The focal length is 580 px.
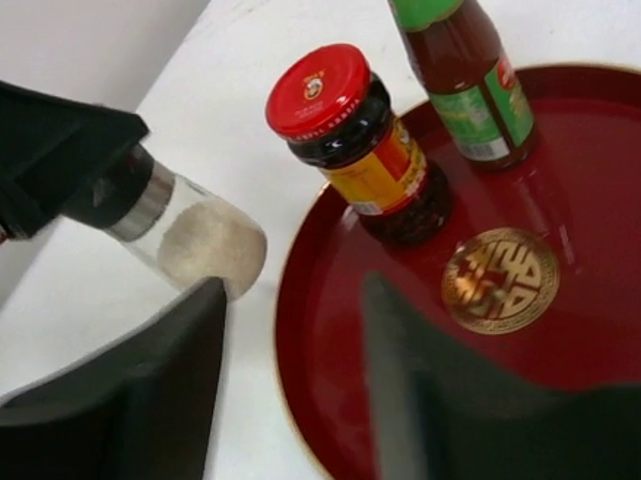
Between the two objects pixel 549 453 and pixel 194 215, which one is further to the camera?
pixel 194 215

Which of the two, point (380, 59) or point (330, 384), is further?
point (380, 59)

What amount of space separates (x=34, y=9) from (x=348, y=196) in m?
0.577

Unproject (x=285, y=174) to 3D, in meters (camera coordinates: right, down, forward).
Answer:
(-0.032, -0.059, 0.515)

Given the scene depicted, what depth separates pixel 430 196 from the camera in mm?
369

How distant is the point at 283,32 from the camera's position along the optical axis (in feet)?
2.116

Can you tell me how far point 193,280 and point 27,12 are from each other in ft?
1.888

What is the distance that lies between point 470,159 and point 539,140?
4.8 centimetres

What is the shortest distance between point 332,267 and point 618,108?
21.8cm

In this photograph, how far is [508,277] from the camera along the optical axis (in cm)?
34.6

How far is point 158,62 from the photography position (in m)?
0.847

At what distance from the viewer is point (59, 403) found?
70 millimetres

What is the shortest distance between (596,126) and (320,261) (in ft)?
0.682

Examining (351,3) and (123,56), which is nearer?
(351,3)

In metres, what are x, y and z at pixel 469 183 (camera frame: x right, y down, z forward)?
(0.103, -0.040, 0.396)

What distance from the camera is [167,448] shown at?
0.271 feet

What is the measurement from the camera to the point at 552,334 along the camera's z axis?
1.037 ft

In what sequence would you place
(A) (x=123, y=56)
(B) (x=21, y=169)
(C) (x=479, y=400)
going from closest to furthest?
1. (C) (x=479, y=400)
2. (B) (x=21, y=169)
3. (A) (x=123, y=56)

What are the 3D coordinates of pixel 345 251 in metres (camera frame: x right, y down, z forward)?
(0.018, 0.008, 0.425)

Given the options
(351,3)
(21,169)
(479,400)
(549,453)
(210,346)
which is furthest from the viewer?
(351,3)

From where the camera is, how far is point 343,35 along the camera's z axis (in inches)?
22.75

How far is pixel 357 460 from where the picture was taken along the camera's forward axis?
1.110ft

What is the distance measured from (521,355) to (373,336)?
0.781 ft
